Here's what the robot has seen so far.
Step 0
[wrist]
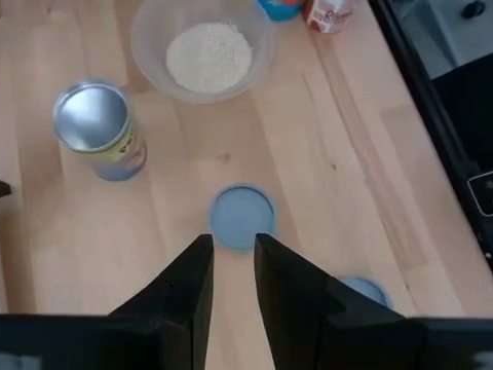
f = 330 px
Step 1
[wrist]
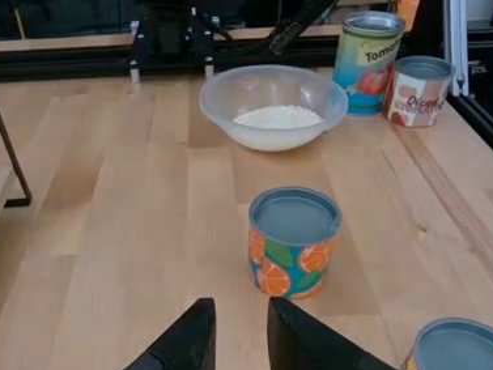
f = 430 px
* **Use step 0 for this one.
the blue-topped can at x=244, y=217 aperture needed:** 6.1cm
